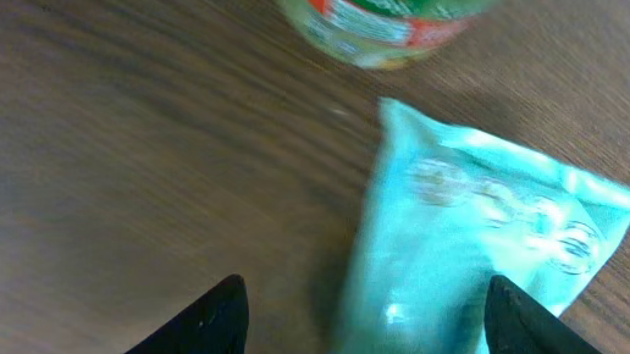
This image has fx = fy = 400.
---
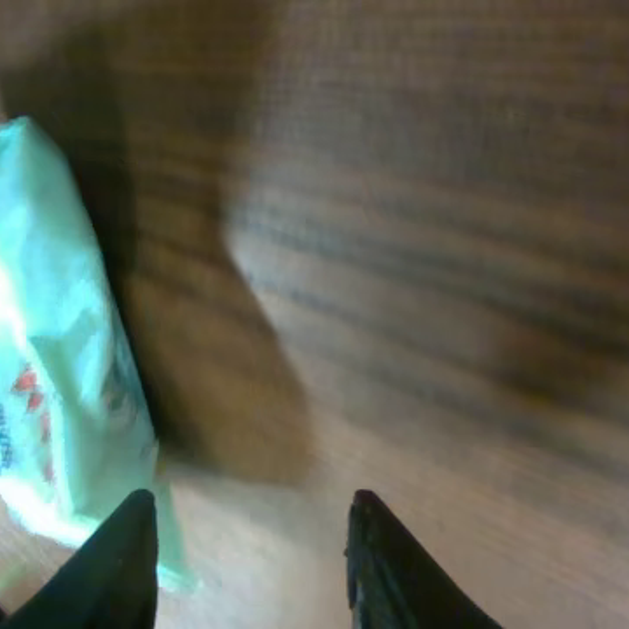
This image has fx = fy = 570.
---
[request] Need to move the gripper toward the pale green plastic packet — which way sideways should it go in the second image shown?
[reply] left
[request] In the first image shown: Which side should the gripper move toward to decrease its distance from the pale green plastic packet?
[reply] right
